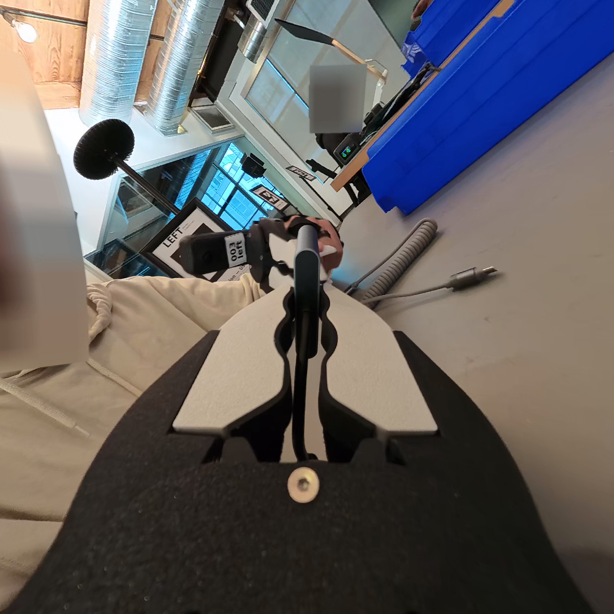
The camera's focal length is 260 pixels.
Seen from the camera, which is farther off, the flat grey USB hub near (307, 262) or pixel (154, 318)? pixel (154, 318)
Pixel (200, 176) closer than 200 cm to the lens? no
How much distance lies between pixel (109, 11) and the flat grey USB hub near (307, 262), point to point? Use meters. approx. 3.36 m
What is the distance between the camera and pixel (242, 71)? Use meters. approx. 4.16 m
